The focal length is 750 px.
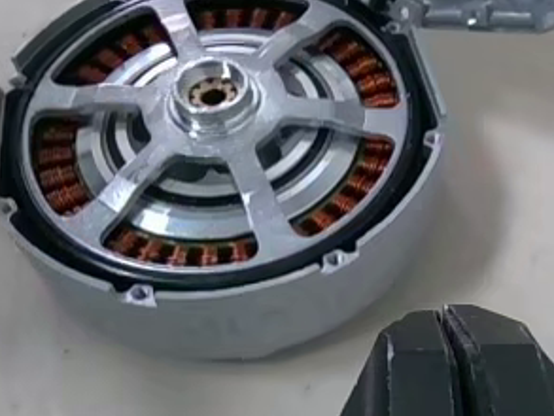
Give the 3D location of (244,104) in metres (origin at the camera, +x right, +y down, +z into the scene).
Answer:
(-0.006, -0.021, 0.152)

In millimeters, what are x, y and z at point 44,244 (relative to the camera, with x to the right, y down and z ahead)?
(-42, 7, 139)

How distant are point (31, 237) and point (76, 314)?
0.025 meters

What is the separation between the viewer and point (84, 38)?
0.168 m

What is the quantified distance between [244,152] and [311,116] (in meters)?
0.016

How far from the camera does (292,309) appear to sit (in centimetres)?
13.3

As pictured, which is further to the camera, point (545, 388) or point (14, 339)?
point (14, 339)

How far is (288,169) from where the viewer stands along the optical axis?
0.146 meters

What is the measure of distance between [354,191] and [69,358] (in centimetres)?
6.6

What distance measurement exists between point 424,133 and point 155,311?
0.061 m

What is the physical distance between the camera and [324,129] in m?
0.152

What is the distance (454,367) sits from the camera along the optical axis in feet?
0.254

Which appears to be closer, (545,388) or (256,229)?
(545,388)

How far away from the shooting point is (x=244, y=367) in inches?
5.81

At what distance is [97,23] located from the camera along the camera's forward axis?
170 millimetres

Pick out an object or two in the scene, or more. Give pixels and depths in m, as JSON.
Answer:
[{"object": "motor housing", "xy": [214, 159], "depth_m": 0.148}, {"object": "spoked rotor", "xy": [218, 108], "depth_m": 0.151}]

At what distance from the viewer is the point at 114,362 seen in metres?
0.151
